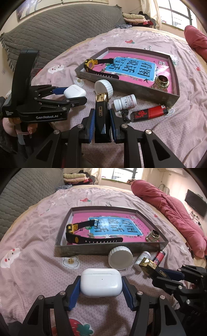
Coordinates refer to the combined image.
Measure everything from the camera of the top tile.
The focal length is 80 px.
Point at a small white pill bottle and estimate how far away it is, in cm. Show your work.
Location: (124, 102)
Opposite edges: (114, 106), (136, 99)
Size in pixels = √((136 - 114)² + (106 - 99)²) = 23 px
Physical size ≈ 4.7 cm
Distance from the camera = focal length × physical size / size in pixels = 80 × 4.7 / 23 = 16.3 cm
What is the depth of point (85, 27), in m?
0.691
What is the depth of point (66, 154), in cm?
4.0
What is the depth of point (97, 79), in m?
0.208
